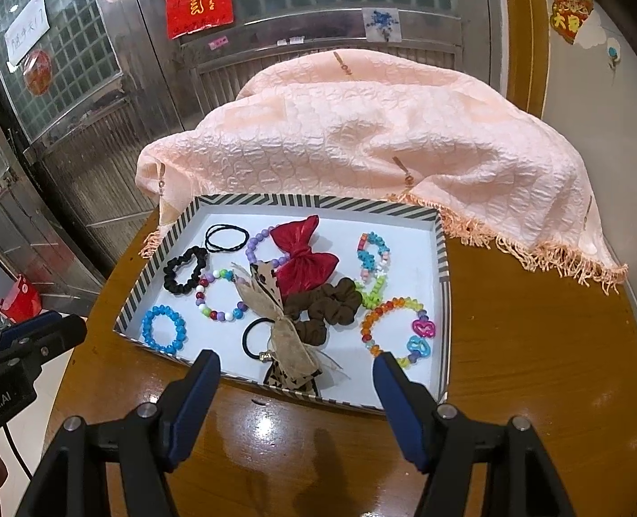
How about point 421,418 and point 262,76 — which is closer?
point 421,418

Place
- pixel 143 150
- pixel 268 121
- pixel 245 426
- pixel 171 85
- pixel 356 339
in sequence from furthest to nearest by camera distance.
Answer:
pixel 171 85, pixel 143 150, pixel 268 121, pixel 356 339, pixel 245 426

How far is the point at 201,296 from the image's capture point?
286 mm

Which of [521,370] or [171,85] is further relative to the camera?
[171,85]

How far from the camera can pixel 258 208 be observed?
36.2cm

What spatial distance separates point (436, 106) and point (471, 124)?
0.197 feet

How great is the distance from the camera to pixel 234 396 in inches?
8.57

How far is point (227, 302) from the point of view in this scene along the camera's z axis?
28.3 centimetres

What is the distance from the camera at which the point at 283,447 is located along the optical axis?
0.605 feet

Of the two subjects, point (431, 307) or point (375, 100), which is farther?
point (375, 100)

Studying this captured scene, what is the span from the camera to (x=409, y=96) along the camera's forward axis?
1.210 feet

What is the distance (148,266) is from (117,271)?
0.417 ft

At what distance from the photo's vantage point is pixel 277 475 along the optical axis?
0.167m

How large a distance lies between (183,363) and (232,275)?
115 mm

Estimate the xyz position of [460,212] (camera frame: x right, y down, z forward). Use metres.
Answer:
(0.196, -0.067, 0.339)

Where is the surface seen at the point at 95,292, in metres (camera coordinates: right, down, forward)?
(-1.360, 0.180, 1.265)

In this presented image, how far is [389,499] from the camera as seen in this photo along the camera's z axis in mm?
146

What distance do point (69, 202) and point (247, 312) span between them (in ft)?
3.956

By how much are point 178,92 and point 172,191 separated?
1.373ft

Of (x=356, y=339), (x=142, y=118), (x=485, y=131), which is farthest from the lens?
(x=142, y=118)

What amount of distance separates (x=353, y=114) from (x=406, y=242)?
0.194 metres

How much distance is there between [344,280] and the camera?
261 millimetres

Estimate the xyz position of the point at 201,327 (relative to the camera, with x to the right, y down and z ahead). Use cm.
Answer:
(-12.4, 7.2, 26.5)
